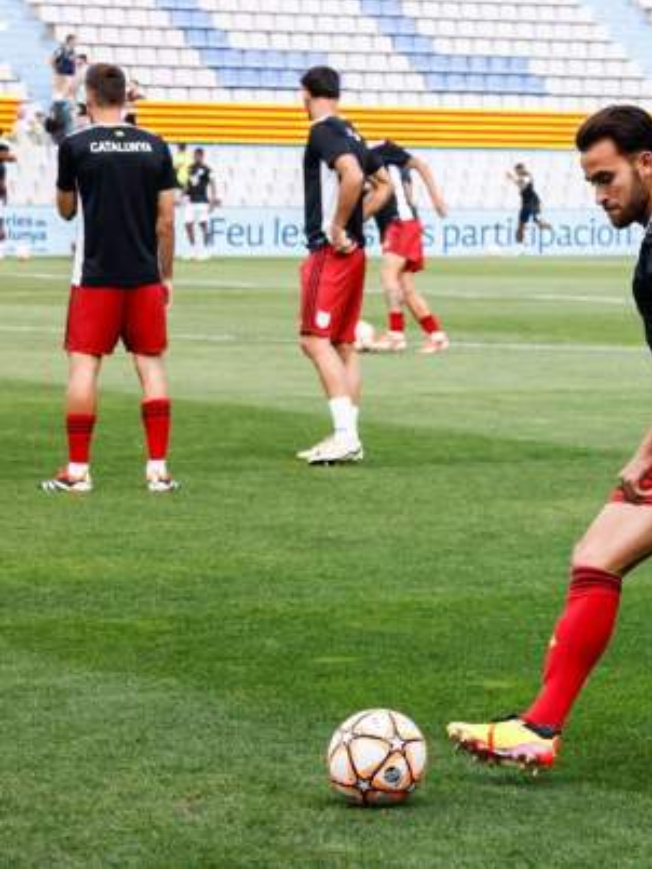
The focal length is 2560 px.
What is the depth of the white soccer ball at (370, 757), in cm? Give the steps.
Edges: (324, 757), (428, 756)
Actual size: about 25.9 cm
Size in the image = sqrt((428 - 324)^2 + (757 - 756)^2) = 104 px
Depth = focal length * actual size / size in the image = 2560 * 25.9 / 104 = 637.5 cm
